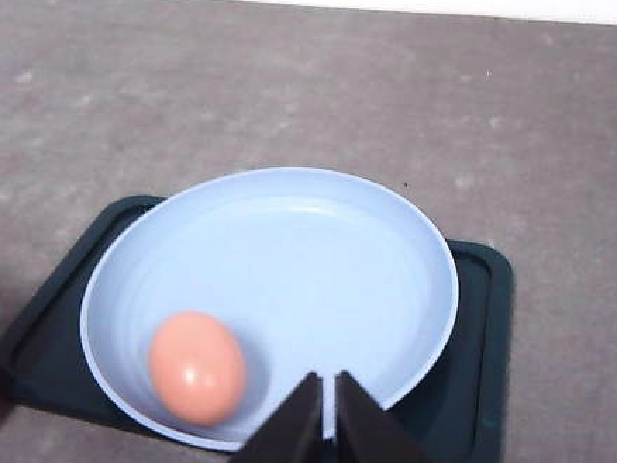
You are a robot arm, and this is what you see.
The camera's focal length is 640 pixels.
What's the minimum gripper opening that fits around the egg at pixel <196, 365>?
Approx. 43 millimeters

